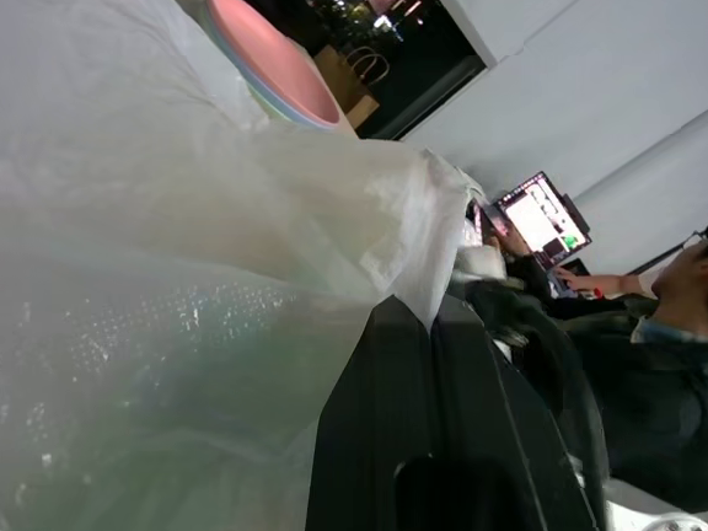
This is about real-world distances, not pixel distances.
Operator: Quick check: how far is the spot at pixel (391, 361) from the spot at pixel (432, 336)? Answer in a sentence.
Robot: The real-world distance between the spot at pixel (391, 361) and the spot at pixel (432, 336) is approximately 0.010 metres.
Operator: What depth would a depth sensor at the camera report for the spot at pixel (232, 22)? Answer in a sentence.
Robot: The spot at pixel (232, 22) lies at roughly 0.539 metres from the camera.
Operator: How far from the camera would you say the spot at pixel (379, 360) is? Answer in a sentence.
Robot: The camera sees the spot at pixel (379, 360) at a depth of 0.071 metres.
